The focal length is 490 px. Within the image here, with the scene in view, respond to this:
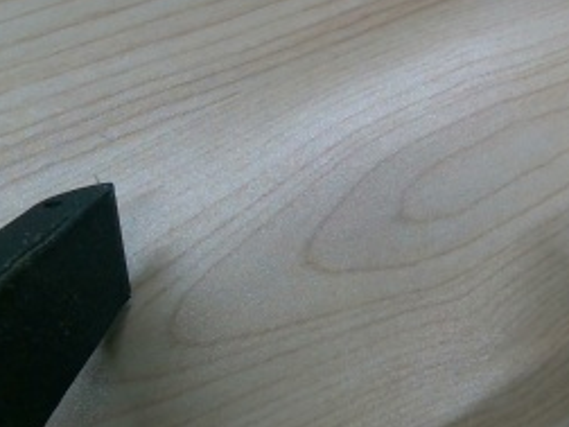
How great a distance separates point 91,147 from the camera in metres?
0.11

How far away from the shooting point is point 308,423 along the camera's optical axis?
0.284ft

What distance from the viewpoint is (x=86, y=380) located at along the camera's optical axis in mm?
92

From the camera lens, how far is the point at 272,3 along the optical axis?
0.411ft

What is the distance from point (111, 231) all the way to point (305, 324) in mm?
38

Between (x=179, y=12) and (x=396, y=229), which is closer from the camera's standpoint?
(x=396, y=229)

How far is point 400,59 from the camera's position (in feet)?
0.38

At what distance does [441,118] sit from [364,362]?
57mm

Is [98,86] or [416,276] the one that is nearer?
[416,276]

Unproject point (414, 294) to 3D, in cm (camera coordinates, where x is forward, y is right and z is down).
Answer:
(9.4, 2.5, 1.6)

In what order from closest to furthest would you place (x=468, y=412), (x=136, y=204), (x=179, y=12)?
(x=468, y=412)
(x=136, y=204)
(x=179, y=12)

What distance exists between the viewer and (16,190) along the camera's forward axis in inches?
4.27

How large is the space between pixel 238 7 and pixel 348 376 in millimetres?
93

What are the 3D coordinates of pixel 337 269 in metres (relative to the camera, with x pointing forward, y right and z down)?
(0.097, 0.011, 0.011)

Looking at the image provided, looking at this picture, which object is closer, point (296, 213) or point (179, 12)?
point (296, 213)

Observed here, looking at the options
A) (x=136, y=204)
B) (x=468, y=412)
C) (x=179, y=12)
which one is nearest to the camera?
(x=468, y=412)

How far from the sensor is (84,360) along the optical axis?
76 millimetres

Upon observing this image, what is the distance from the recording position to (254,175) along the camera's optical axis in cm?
10.6

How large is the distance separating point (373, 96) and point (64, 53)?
0.08m

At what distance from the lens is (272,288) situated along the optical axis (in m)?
0.10

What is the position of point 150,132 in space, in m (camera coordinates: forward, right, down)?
(0.112, -0.030, -0.018)

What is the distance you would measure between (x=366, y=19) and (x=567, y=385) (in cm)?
9.3

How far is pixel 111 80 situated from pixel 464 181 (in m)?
0.09
